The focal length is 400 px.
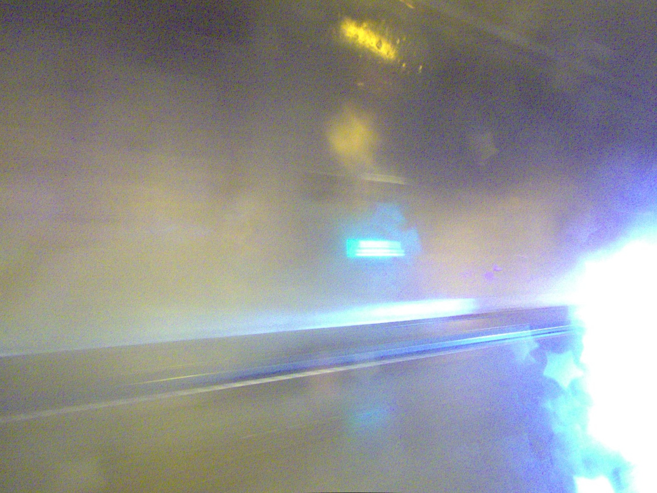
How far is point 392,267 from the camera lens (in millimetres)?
7619

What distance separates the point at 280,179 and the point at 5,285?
3.70 metres

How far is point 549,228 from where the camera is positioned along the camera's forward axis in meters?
9.92

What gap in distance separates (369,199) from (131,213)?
3.84m

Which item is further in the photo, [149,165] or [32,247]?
[149,165]

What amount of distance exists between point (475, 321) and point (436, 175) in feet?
10.1

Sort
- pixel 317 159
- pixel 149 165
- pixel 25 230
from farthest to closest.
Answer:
pixel 317 159 > pixel 149 165 > pixel 25 230

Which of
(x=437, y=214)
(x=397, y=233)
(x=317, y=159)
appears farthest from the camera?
(x=437, y=214)

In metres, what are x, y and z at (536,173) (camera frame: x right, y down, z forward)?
(5.02, -1.69, 9.44)

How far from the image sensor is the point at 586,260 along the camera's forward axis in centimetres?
1064

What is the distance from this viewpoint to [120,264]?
560 centimetres

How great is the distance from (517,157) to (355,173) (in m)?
4.31

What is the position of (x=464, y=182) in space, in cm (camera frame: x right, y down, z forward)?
(287, -130, 834)

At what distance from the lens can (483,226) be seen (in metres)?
8.80

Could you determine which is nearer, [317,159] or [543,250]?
[317,159]

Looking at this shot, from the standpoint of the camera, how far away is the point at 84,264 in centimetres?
543

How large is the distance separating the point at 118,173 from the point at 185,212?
948 millimetres

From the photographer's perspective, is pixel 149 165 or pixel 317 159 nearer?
pixel 149 165

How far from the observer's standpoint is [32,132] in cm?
510

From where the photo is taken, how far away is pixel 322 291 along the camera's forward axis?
270 inches

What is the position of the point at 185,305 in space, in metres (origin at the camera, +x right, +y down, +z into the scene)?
(-2.01, 0.81, 5.90)

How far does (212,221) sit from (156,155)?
3.68 ft

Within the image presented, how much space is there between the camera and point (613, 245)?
11297 mm
